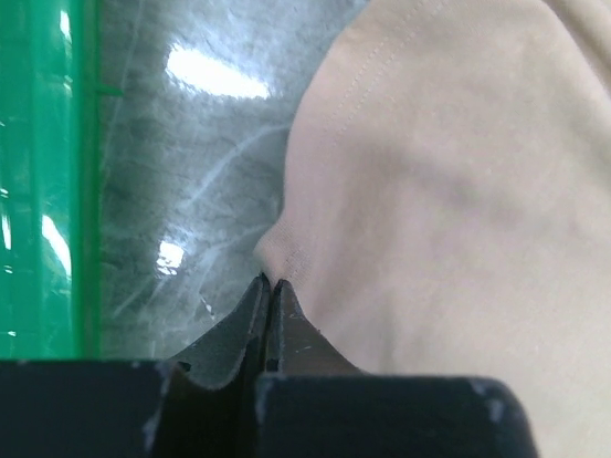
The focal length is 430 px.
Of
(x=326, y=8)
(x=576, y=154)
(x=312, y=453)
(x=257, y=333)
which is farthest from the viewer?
(x=576, y=154)

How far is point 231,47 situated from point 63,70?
7.5 centimetres

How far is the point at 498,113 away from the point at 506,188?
0.103 feet

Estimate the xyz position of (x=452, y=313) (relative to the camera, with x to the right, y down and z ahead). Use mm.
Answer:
(66, 38, 194)

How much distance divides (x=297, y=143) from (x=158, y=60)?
60mm

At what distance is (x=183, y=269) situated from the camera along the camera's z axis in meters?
0.18

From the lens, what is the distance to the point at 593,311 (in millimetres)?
206

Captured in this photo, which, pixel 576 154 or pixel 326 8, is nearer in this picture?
pixel 326 8

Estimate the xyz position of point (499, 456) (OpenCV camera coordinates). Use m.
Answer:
(0.013, 0.016, 0.030)

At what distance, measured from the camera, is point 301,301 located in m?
0.18

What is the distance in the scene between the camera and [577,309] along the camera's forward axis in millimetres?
205

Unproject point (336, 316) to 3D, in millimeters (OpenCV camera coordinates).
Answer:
(13, 38, 188)

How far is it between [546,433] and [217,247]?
190mm

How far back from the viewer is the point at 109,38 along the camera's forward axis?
6.02 inches

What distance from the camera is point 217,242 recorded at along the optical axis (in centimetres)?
17.5

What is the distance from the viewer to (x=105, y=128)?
159 millimetres

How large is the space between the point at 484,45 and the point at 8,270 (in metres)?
0.20

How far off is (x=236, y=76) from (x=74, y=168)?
7.9cm

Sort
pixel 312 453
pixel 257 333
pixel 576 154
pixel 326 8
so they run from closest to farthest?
pixel 312 453 < pixel 257 333 < pixel 326 8 < pixel 576 154

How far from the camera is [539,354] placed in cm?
20.7

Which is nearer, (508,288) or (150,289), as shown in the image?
(150,289)

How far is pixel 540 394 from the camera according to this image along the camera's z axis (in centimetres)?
21.3
